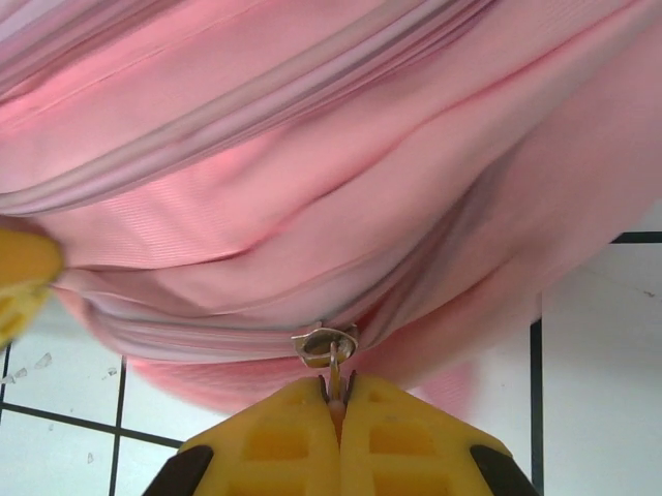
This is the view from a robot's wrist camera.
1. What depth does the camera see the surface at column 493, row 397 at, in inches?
5.9 inches.
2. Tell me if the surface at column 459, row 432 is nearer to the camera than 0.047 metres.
Nope.
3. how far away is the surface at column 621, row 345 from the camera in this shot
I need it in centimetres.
13.7 centimetres.
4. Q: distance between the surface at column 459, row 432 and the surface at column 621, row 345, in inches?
4.0 inches.
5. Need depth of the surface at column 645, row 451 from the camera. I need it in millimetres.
131 millimetres.
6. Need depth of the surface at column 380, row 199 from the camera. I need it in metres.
0.132 metres.
